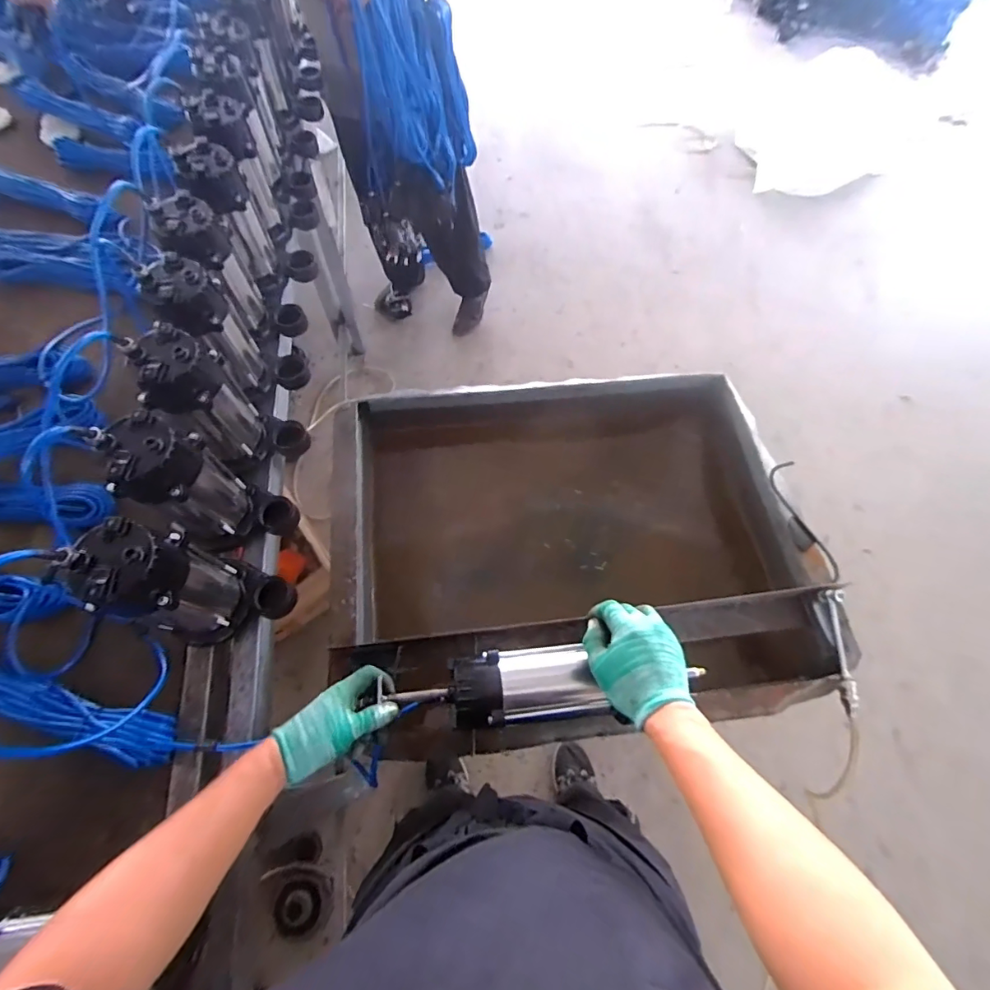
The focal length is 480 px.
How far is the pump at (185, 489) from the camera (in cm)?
66.4
